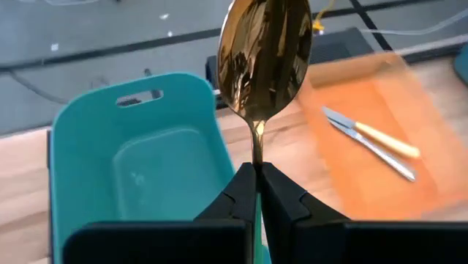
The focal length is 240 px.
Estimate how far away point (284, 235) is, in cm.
6.7
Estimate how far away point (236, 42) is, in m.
0.094
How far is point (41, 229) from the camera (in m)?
0.321
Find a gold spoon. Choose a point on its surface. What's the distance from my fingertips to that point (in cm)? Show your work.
Where the fingertips would meet: at (257, 175), depth ≈ 11.0 cm
Gold spoon: at (265, 55), depth ≈ 9.7 cm
Forward = object depth - fingertip depth = 9.7 - 11.0 = -1.3 cm
Right of the fingertips ≈ 0.2 cm
Down from the fingertips ≈ -5.1 cm
Straight-line distance = √(forward² + right² + down²) = √((-1.3)² + 0.2² + (-5.1)²) = 5.3 cm
